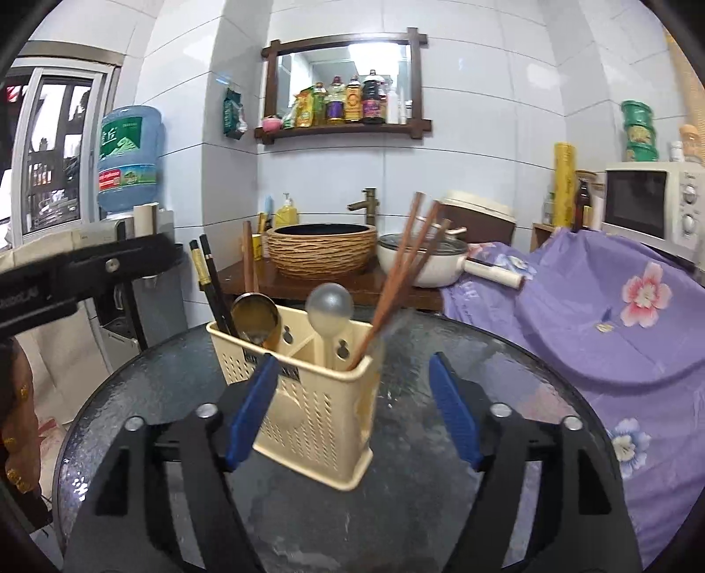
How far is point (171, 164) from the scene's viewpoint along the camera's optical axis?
791 millimetres

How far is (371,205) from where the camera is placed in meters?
1.048

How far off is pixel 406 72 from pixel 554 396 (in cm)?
127.7

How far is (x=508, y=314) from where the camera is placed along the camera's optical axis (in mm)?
626

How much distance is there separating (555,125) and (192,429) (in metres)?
1.505

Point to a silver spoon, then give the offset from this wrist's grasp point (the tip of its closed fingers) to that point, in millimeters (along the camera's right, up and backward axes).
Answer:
(329,303), offset (-18, 22, -78)

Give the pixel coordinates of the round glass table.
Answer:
(419, 485)

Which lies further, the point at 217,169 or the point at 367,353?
the point at 217,169

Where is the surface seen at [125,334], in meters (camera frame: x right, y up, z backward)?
(-0.834, -0.183, -0.727)

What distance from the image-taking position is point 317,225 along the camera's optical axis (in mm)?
1100

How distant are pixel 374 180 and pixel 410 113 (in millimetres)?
338

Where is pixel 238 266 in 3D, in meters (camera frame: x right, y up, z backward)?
(-0.465, 0.076, -1.038)

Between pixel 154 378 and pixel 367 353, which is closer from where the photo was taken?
pixel 367 353

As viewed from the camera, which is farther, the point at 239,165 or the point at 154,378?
the point at 239,165

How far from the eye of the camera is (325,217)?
3.872 feet

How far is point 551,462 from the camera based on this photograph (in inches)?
2.14

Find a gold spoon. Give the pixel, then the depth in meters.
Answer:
(255, 318), 0.240 meters

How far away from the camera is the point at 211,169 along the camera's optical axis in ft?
2.763

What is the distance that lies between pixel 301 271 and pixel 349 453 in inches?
26.45

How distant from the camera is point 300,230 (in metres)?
1.061

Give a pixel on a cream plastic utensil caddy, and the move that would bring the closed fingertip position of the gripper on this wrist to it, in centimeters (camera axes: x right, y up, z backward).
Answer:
[308,396], offset (-3.1, -4.1, -4.6)
